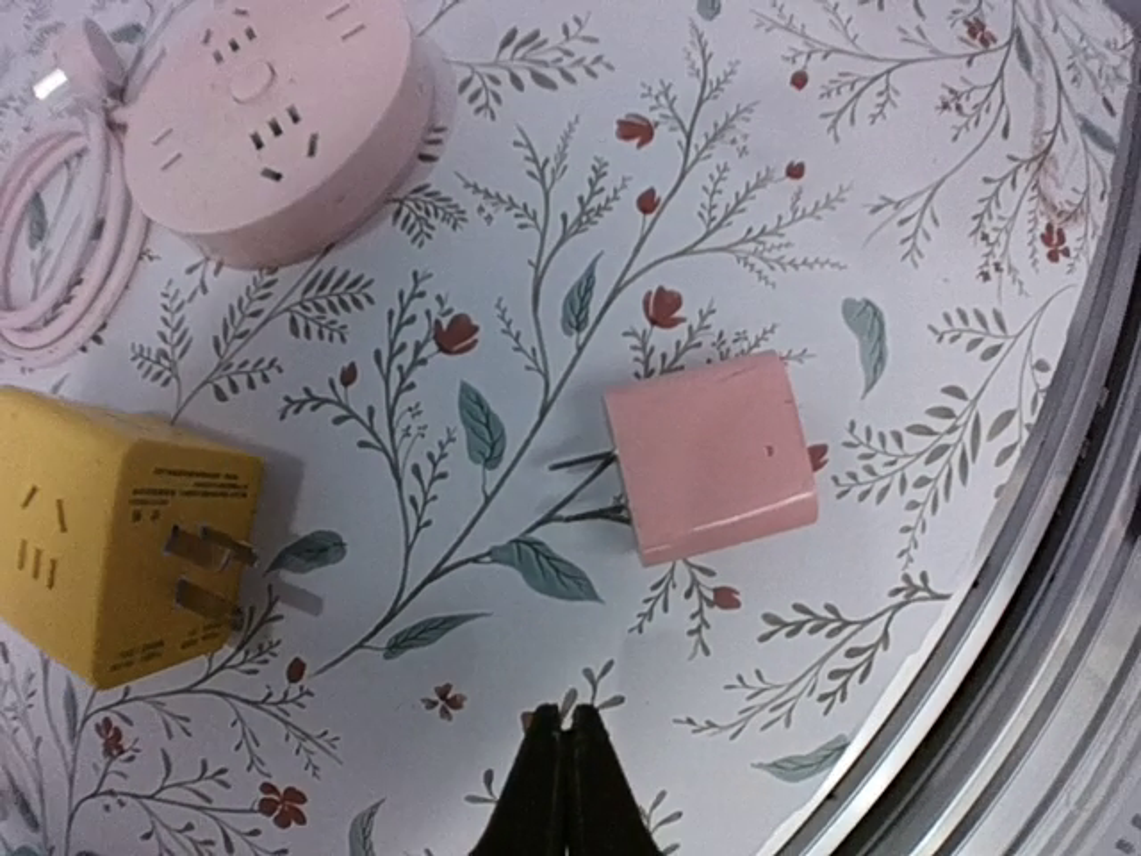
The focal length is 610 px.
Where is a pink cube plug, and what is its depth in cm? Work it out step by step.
Position in the image: (708, 457)
Edge pixels: (622, 479), (802, 434)
Apparent span = √((802 - 622)² + (479 - 434)²) = 186 px
Physical span ≈ 4.1 cm
Distance = focal length × physical span / apparent span = 610 × 4.1 / 186 = 13.4 cm
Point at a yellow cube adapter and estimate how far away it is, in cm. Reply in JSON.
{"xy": [123, 534], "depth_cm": 10.4}
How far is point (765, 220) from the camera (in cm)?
16.2
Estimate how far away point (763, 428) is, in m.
0.128
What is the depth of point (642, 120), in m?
0.167
